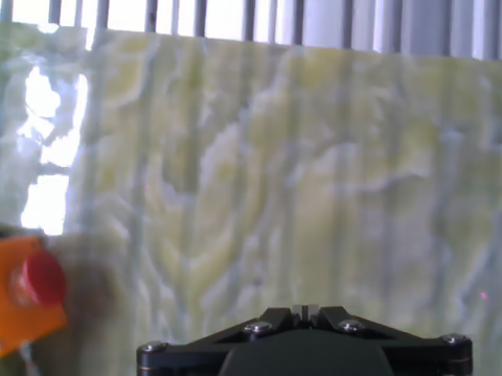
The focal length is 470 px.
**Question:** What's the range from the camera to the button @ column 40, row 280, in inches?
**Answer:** 13 inches.

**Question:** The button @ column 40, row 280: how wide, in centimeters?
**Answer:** Just about 3 centimeters.

